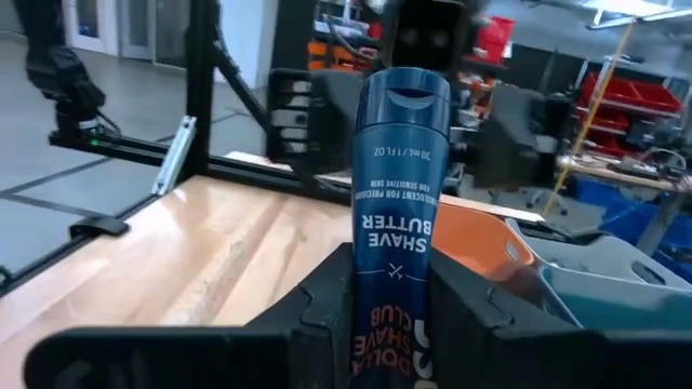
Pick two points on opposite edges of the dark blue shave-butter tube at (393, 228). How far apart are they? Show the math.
Physical size ~ 2.1 cm
Edges: (354, 226), (432, 231)
Size in pixels = sqrt((432 - 354)**2 + (231 - 226)**2) = 78 px
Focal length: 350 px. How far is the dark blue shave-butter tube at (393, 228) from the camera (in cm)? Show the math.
Depth = focal length * physical size / size in pixels = 350 * 2.1 / 78 = 9.4 cm
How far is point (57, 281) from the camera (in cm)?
34.0
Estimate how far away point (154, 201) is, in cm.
52.5
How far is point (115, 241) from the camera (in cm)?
41.7
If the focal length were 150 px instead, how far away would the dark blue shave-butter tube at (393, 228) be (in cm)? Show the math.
Depth = focal length * physical size / size in pixels = 150 * 2.1 / 78 = 4.0 cm
